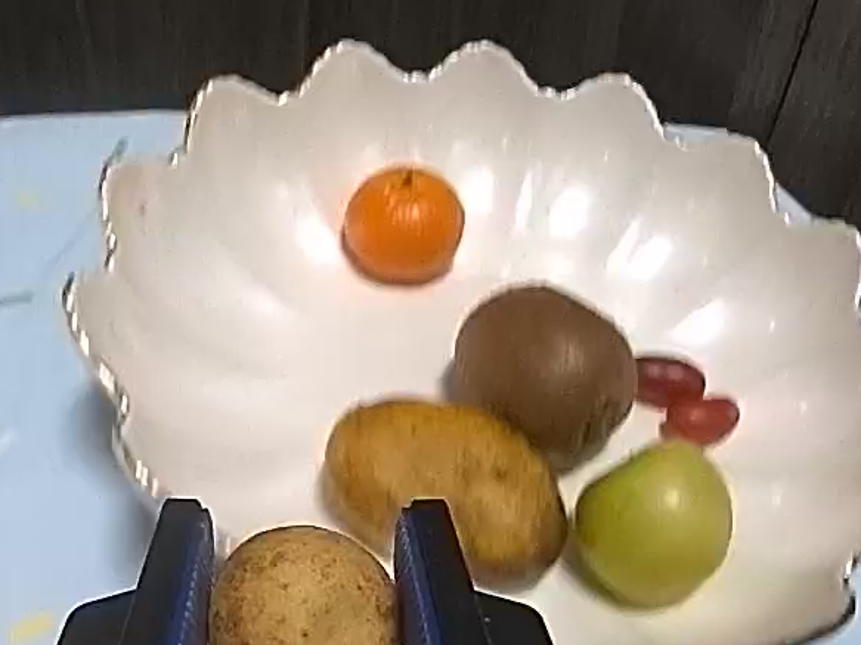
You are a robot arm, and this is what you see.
From the viewpoint of someone looking back toward the camera, is the white scalloped bowl near (226, 326) on their left or right?
Right.
Sweeping sideways from the photo's centre, which direction gets you to the edge without ever passing the white scalloped bowl near (226, 326), right or left?
Right.
